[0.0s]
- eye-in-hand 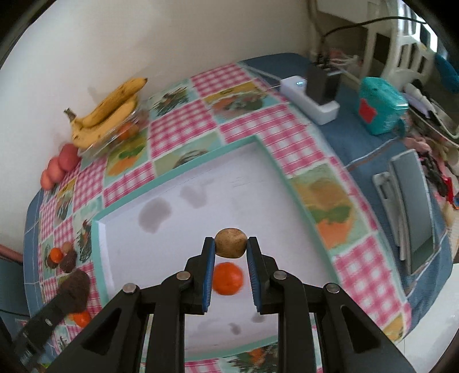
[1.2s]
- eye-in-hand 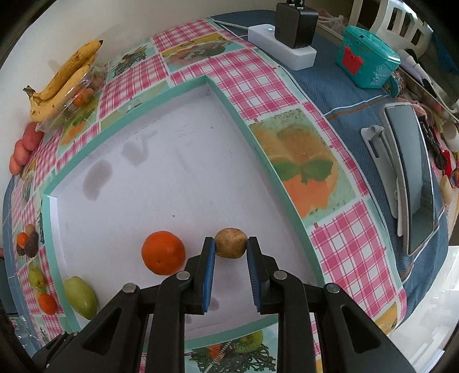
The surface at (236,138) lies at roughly 0.161 m from the camera.
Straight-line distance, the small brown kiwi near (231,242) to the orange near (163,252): 0.050 m.
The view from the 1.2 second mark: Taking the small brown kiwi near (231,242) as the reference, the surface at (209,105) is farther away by 0.053 m.
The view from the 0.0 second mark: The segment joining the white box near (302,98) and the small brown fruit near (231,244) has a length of 0.262 m.
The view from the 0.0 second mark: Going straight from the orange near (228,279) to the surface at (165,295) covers 0.105 m.
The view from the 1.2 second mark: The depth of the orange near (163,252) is 0.116 m.
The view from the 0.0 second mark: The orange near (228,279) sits 0.157 m from the camera.
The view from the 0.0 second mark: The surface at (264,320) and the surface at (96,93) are 0.576 m apart.
